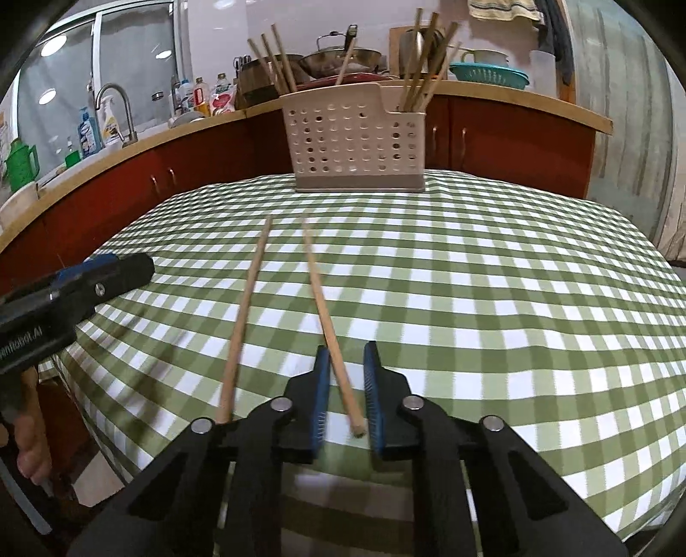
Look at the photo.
Q1. More than 0.3 m between the camera and the point at (211, 265)?
A: Yes B: No
A1. B

Q2. Estimate the extra distance from the camera to the point at (156, 171) compared with the point at (395, 380).
A: 0.95 m B: 0.49 m
A2. B

Q3. I'd like the distance from the camera to the point at (404, 328).
A: 0.14 m B: 0.09 m
A3. A

